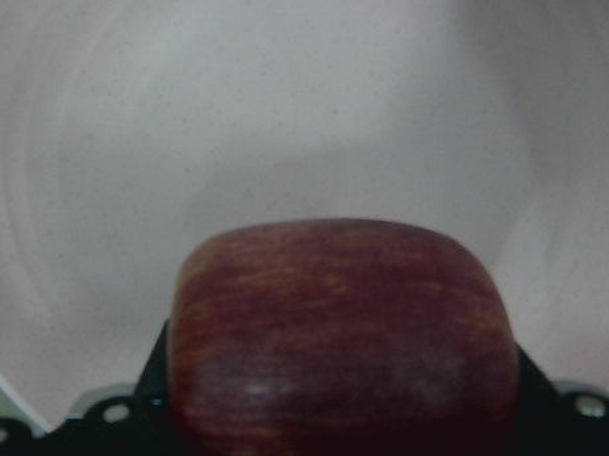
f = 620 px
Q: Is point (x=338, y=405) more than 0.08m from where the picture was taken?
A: Yes
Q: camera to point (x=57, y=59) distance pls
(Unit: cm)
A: Maybe 15.3cm.
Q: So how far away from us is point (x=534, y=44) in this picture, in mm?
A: About 156mm from the camera.
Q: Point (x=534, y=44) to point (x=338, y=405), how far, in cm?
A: Around 10.6cm.
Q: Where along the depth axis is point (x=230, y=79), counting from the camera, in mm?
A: Point (x=230, y=79) sits about 162mm away.
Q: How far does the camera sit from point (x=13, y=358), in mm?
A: Roughly 172mm.
